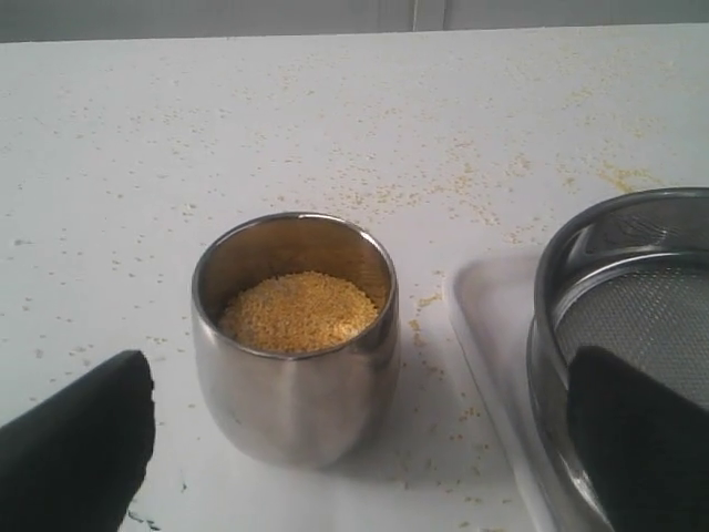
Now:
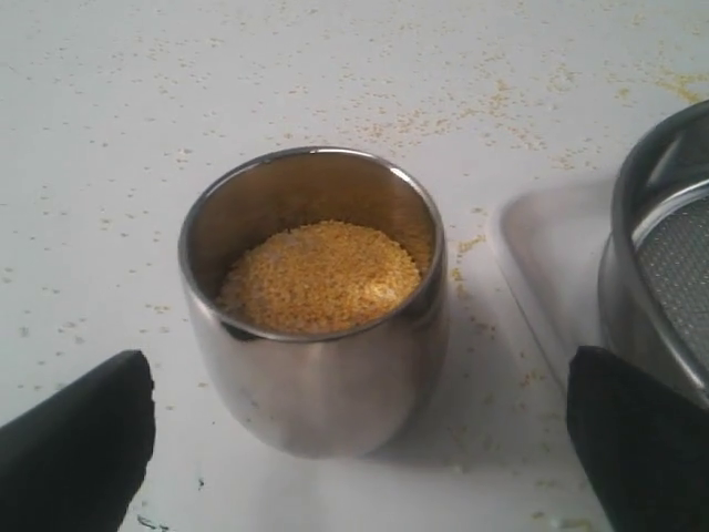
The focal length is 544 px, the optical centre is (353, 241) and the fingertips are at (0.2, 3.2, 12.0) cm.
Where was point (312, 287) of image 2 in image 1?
[292, 324]
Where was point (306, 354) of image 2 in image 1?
[282, 369]
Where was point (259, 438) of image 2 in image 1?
[238, 447]
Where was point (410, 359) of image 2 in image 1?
[364, 383]
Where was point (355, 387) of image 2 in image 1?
[318, 401]
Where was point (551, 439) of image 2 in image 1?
[481, 465]
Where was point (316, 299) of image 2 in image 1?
[294, 333]
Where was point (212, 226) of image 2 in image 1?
[218, 268]
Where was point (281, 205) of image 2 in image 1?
[273, 256]
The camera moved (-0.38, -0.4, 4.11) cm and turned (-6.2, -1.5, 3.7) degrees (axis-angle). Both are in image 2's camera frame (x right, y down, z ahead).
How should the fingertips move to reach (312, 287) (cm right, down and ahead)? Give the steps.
In image 1: (292, 324)
Lens distortion: small, but the point shifts too little to triangulate reliably
Depth by eye: about 15.9 cm
Right of the camera = (x - centre x) * depth / focal length = (312 - 353) * 15.9 / 544 = -1.2 cm
Down from the camera = (y - centre y) * depth / focal length = (287 - 241) * 15.9 / 544 = 1.3 cm
From the fingertips = (right, down, depth) - fingertips = (-1.2, 1.3, 15.9) - (0.2, 3.2, 12.0) = (-1.4, -1.9, 3.9) cm
Is that point where the fingertips would close? no
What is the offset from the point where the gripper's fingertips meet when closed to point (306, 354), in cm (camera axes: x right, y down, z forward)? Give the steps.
In image 1: (282, 369)
Lens distortion: small
With the camera's turn undone = (282, 369) rotated by (6.2, 1.5, -3.7) degrees = (304, 312)
Shift in y = 312 - 354 = -42 px
Pixels from centre = 312 - 241 = 71 px
Depth = (focal length * move down - pixels from centre * move ahead) / shift = (544 * (-0.4) - 71 * 4.11) / (-42) = (-217.6 - 291.81) / (-42) = -509.41 / (-42) = 12.1 cm
Right of the camera = (x - centre x) * depth / focal length = (306 - 353) * 12.1 / 544 = -1.0 cm
Down from the camera = (y - centre y) * depth / focal length = (354 - 241) * 12.1 / 544 = 2.5 cm
From the fingertips = (right, down, depth) - fingertips = (-1.0, 2.5, 12.1) - (0.2, 3.2, 12.0) = (-1.2, -0.7, 0.1) cm
Is that point where the fingertips would close? yes
